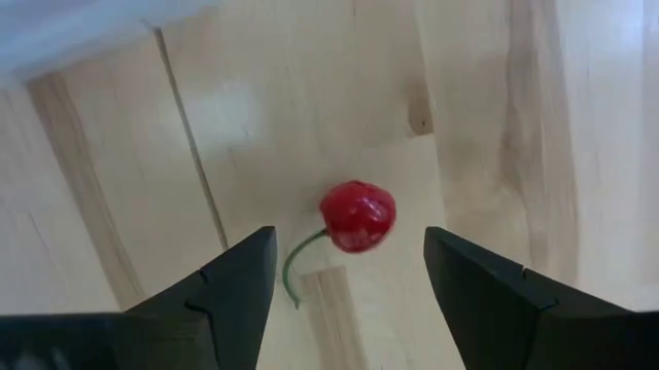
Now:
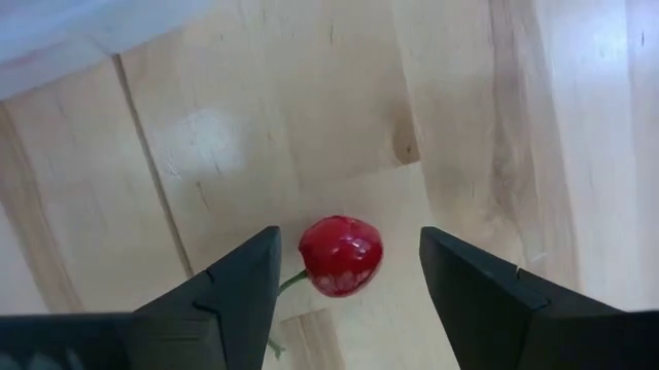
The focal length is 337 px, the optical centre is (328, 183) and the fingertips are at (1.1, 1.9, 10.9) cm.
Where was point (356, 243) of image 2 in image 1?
[372, 205]
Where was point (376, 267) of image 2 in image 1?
[389, 228]
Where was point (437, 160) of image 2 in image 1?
[449, 133]
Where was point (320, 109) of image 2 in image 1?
[341, 82]
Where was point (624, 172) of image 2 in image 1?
[630, 151]
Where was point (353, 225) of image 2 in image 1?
[370, 189]
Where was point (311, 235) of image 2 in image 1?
[331, 198]
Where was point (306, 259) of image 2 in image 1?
[326, 218]
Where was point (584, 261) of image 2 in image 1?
[585, 234]
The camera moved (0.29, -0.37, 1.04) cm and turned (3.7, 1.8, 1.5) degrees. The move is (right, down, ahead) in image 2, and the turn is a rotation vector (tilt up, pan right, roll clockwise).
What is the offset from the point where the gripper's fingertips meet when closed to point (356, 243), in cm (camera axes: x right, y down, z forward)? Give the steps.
In image 1: (372, 205)
Lens distortion: small
Corrected for the turn = (372, 205) rotated by (-3.7, -1.8, -1.5) degrees = (362, 226)
Disparity in y = 226 - 243 = -17 px
Pixels from centre = 226 - 183 = 43 px
Depth = (focal length × move down - pixels from centre × move ahead) / disparity = (337 × (-0.37) - 43 × 1.04) / (-17) = (-124.69 - 44.72) / (-17) = -169.41 / (-17) = 10.0 cm
Right of the camera = (x - centre x) × depth / focal length = (356 - 328) × 10.0 / 337 = 0.8 cm
Down from the camera = (y - centre y) × depth / focal length = (243 - 183) × 10.0 / 337 = 1.8 cm
Offset = (right, down, depth) - fingertips = (0.8, 1.8, 10.0) - (1.1, 1.9, 10.9) = (-0.3, -0.1, -0.9) cm
Between the fingers? yes
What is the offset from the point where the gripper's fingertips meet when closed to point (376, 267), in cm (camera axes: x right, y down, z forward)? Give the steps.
In image 1: (389, 228)
Lens distortion: small
Corrected for the turn = (389, 228) rotated by (-3.7, -1.8, -1.5) degrees = (380, 249)
Disparity in y = 249 - 267 = -18 px
Pixels from centre = 249 - 183 = 66 px
Depth = (focal length × move down - pixels from centre × move ahead) / disparity = (337 × (-0.37) - 66 × 1.04) / (-18) = (-124.69 - 68.64) / (-18) = -193.33 / (-18) = 10.7 cm
Right of the camera = (x - centre x) × depth / focal length = (376 - 328) × 10.7 / 337 = 1.5 cm
Down from the camera = (y - centre y) × depth / focal length = (267 - 183) × 10.7 / 337 = 2.7 cm
Offset = (right, down, depth) - fingertips = (1.5, 2.7, 10.7) - (1.1, 1.9, 10.9) = (0.4, 0.8, -0.2) cm
Between the fingers? yes
